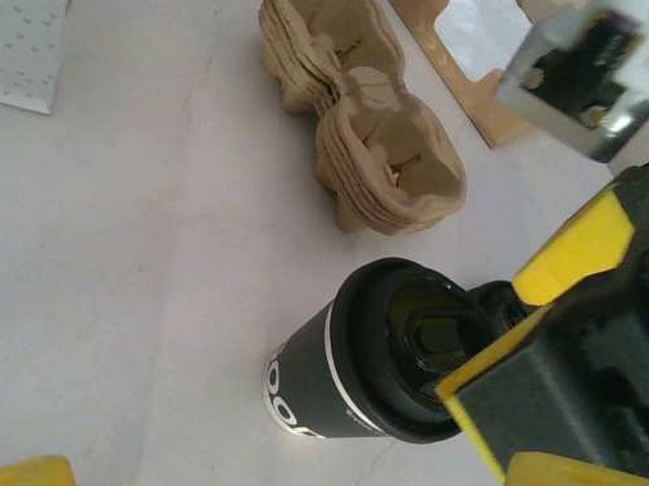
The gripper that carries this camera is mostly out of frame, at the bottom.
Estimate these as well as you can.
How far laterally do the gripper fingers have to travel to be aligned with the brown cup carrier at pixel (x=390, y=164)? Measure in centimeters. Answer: Right: 8.3 centimeters.
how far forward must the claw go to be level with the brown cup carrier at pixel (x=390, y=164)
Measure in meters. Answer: Around 0.340 meters.
